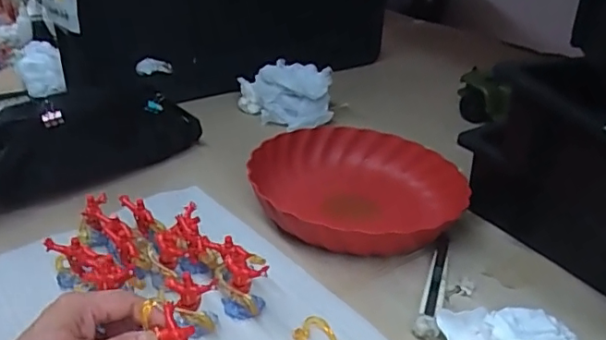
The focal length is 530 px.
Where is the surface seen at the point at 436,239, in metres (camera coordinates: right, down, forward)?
(0.139, 0.073, 0.548)

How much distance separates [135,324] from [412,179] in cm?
40.0

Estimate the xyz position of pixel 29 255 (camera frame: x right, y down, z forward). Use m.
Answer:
(-0.266, 0.083, 0.512)

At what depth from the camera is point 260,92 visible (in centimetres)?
79.2

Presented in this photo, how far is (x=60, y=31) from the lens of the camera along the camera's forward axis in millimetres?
694

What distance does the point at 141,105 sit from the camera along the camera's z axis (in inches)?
25.63

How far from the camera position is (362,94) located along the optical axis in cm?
113.5

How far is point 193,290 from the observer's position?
1.397 ft

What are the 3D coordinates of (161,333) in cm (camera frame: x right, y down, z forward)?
(-10.5, 12.0, 38.8)

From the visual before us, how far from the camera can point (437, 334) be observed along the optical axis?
43.7cm

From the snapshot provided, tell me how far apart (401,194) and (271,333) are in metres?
0.286

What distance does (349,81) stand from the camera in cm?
108.0

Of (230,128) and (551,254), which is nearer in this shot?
(551,254)

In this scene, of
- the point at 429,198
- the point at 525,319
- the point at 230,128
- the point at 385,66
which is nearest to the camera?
the point at 525,319

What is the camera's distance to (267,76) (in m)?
0.773

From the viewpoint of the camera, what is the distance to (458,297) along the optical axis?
0.492 meters

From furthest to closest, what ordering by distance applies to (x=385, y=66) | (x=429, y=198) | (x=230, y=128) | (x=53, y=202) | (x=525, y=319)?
(x=385, y=66), (x=230, y=128), (x=429, y=198), (x=53, y=202), (x=525, y=319)

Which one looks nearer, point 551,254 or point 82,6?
point 551,254

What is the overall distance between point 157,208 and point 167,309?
23.1 centimetres

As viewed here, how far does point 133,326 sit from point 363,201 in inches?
12.89

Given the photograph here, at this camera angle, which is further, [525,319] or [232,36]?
[232,36]

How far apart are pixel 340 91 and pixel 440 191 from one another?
1.584ft

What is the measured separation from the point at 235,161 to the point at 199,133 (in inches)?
2.38
